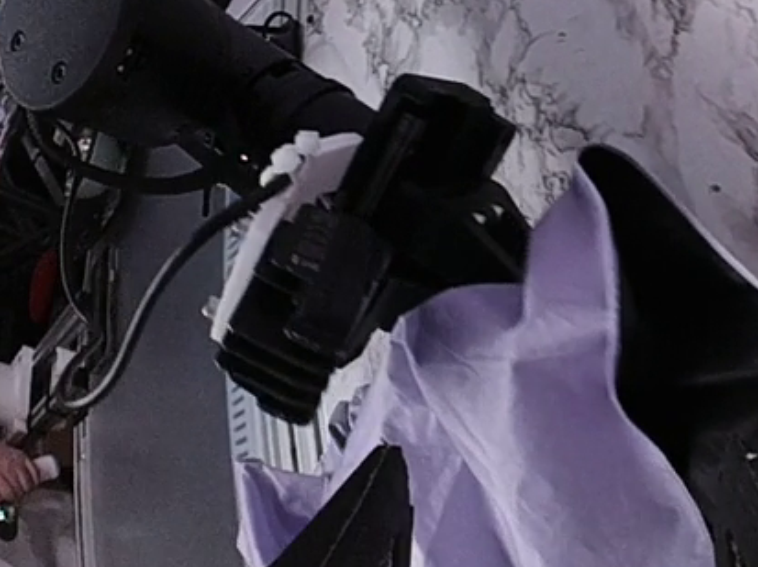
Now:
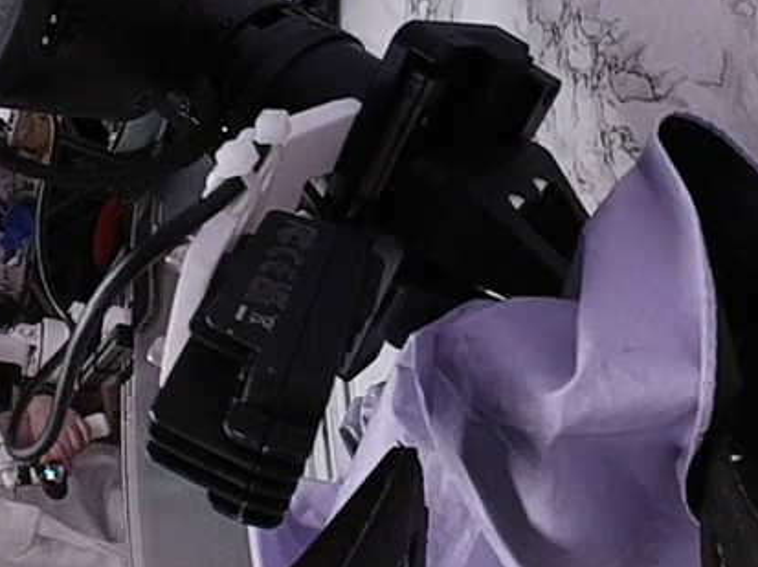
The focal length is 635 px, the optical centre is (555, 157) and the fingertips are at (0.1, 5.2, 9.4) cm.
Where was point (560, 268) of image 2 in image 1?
[513, 266]
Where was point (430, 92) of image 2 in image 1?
[417, 129]
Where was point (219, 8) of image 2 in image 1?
[243, 57]
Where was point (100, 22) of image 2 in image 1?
[162, 59]
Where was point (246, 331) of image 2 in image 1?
[300, 270]
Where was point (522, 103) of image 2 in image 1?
[485, 144]
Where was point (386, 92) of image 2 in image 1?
[383, 128]
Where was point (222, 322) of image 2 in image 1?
[284, 262]
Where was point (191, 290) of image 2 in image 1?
[254, 248]
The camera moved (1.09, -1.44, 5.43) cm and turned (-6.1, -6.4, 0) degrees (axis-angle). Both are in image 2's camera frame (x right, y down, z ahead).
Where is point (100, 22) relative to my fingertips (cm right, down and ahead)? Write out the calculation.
In image 1: (162, 59)
Lens distortion: too large to triangulate
Depth by eye ≈ 11.7 cm
Right of the camera ≈ -10.4 cm
Down from the camera ≈ -3.1 cm
From the fingertips = (right, down, depth) - fingertips = (-10.4, -3.1, 11.7) - (0.1, 5.2, 9.4) = (-10.5, -8.3, 2.3) cm
If I closed now, would that point be between the fingertips? no
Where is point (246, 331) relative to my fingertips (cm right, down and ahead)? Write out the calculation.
In image 1: (300, 270)
Lens distortion: too large to triangulate
Depth by eye ≈ 8.0 cm
Right of the camera ≈ -4.3 cm
Down from the camera ≈ 2.4 cm
From the fingertips = (right, down, depth) - fingertips = (-4.3, 2.4, 8.0) - (0.1, 5.2, 9.4) = (-4.4, -2.8, -1.4) cm
If I closed now, would that point be between the fingertips? no
